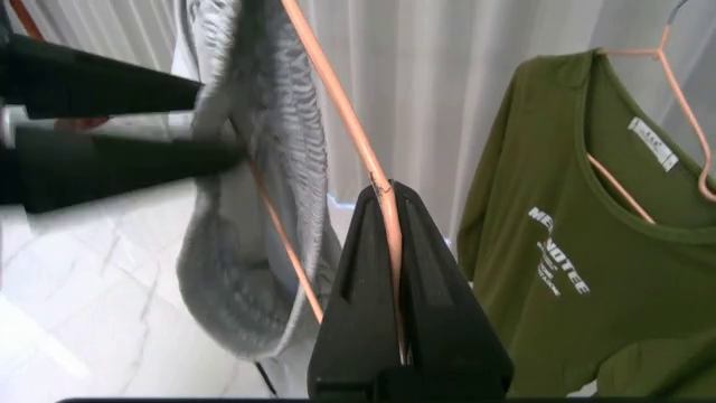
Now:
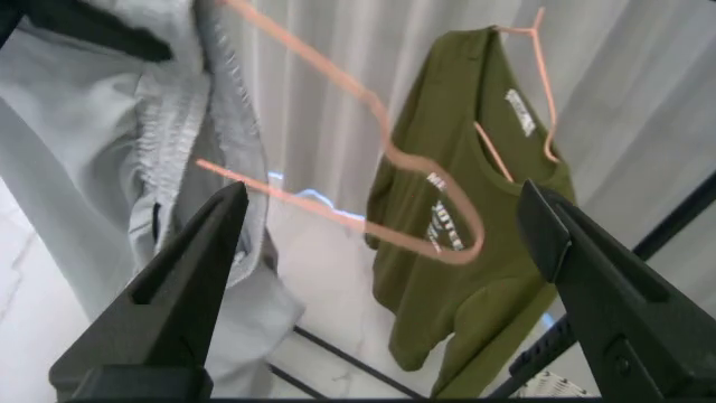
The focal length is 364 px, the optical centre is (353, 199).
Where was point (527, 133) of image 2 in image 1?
[667, 167]
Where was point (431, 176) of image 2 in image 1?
[533, 211]
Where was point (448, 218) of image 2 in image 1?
[564, 258]
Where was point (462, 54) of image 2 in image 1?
[559, 81]
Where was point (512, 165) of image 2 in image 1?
[650, 203]
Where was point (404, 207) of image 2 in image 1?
[505, 242]
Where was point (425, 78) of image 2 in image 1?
[514, 107]
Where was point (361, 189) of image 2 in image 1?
[442, 213]
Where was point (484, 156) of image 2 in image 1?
[606, 192]
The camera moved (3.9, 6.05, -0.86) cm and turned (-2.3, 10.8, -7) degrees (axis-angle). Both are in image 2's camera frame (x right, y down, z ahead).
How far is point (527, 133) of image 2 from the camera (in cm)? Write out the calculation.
In image 1: (667, 167)
Lens distortion: small
Corrected for the turn = (667, 167) rotated by (2.3, -10.8, 7) degrees = (566, 187)
Disparity in y = 187 − 133 = 54 px
Pixels from centre = 187 − 199 = -12 px
Depth = (focal length × move down − pixels from centre × move ahead) / disparity = (364 × 6.05 − (-12) × (-0.86)) / 54 = (2202.2 − 10.32) / 54 = 2191.88 / 54 = 40.6 cm
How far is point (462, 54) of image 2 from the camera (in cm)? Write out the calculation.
In image 1: (559, 81)
Lens distortion: small
Corrected for the turn = (559, 81) rotated by (2.3, -10.8, 7) degrees = (491, 96)
Disparity in y = 96 − 54 = 42 px
Pixels from centre = 96 − 199 = -103 px
Depth = (focal length × move down − pixels from centre × move ahead) / disparity = (364 × 6.05 − (-103) × (-0.86)) / 42 = (2202.2 − 88.58) / 42 = 2113.62 / 42 = 50.3 cm
